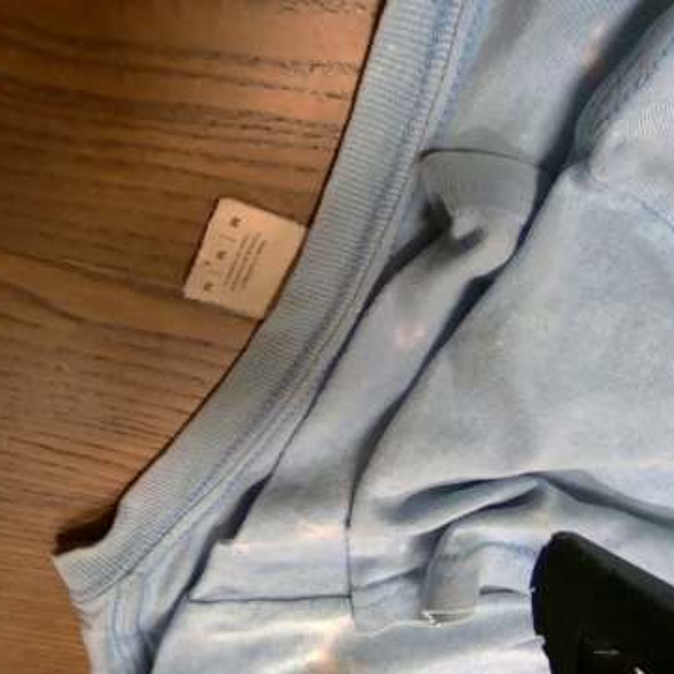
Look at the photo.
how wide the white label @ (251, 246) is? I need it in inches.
Somewhere near 0.9 inches.
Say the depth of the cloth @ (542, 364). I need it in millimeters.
Depth: 166 millimeters.
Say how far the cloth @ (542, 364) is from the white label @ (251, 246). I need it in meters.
roughly 0.087 meters
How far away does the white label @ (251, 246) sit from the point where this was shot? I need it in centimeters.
About 14.9 centimeters.
